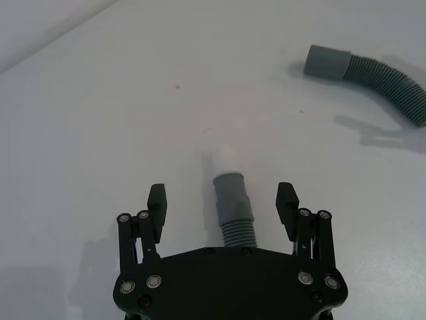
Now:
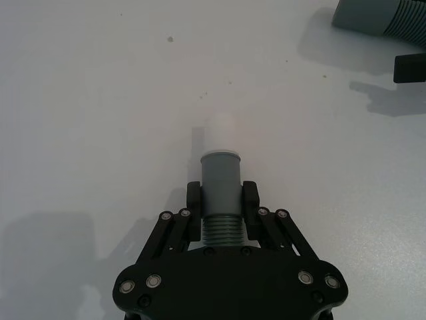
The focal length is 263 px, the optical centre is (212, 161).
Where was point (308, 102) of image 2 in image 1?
[290, 133]
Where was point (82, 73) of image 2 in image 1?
[109, 116]
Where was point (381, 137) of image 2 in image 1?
[349, 158]
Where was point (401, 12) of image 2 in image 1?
[352, 64]
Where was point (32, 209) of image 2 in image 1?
[73, 227]
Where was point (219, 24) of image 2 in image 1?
[216, 75]
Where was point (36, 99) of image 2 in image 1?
[73, 139]
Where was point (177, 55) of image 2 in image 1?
[184, 100]
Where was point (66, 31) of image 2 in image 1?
[94, 85]
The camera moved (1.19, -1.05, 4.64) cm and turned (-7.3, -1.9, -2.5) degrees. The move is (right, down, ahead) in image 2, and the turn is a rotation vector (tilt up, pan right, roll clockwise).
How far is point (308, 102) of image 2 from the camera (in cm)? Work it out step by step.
Same point in image 1: (290, 133)
Lens distortion: small
With the camera's turn undone = (290, 133) rotated by (7.3, 1.9, 2.5) degrees = (303, 102)
Shift in x = 303 − 308 = -5 px, too small to triangulate
Depth ≈ 20.7 cm
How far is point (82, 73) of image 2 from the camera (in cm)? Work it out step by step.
Same point in image 1: (109, 116)
Lens distortion: small
With the camera's turn undone = (109, 116) rotated by (7.3, 1.9, 2.5) degrees = (119, 77)
Shift in x = 119 − 82 = 37 px
Pixels from centre = 119 − 212 = -93 px
Depth = (focal length × move right − pixels from centre × move ahead) ÷ shift = (263 × 1.19 − (-93) × 4.64) ÷ 37 = (312.97 − (-431.52)) ÷ 37 = 744.49 ÷ 37 = 20.1 cm
